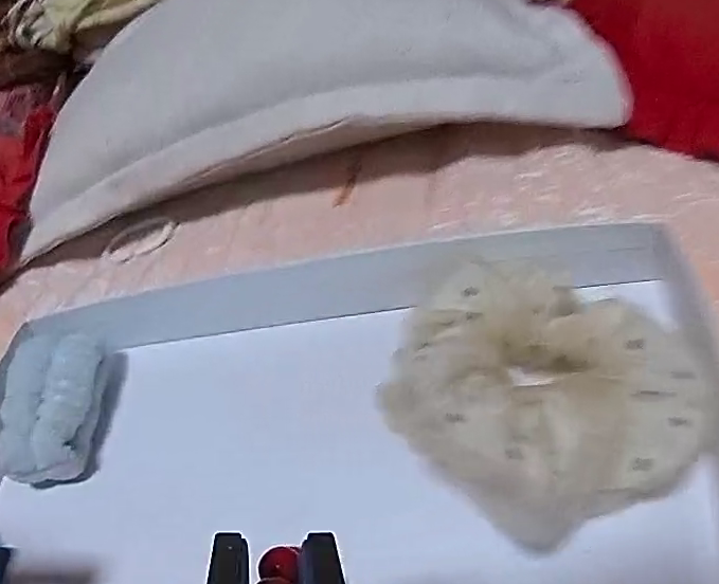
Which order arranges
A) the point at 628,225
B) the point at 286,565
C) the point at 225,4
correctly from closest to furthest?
the point at 286,565, the point at 628,225, the point at 225,4

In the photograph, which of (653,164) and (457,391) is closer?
(457,391)

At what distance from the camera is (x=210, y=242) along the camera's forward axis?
391 millimetres

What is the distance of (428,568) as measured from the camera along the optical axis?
0.681ft

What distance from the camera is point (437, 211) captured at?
352 mm

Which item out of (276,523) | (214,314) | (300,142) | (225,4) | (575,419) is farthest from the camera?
(225,4)

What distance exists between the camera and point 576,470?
0.640ft

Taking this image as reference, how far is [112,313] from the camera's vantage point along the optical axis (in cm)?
32.7

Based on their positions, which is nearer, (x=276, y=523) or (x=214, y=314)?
(x=276, y=523)

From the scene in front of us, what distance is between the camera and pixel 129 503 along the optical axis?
26.0 cm

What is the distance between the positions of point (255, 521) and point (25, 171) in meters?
0.316

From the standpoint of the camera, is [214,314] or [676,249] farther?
[214,314]

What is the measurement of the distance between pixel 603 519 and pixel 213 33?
35.4 centimetres

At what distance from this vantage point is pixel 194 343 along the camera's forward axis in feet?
1.073

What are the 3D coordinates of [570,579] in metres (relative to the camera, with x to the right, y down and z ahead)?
(0.072, 0.091, 0.192)

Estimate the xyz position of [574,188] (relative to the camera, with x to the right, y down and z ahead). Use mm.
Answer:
(115, -57, 333)

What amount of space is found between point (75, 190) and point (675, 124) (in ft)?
1.230

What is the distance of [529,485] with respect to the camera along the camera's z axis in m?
0.195

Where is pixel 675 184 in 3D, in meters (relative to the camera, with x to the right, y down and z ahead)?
(0.168, -0.061, 0.316)

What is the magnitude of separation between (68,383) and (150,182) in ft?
0.504

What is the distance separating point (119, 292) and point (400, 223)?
0.176 metres

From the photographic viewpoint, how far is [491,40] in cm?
34.0

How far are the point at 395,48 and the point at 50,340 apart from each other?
0.245 metres
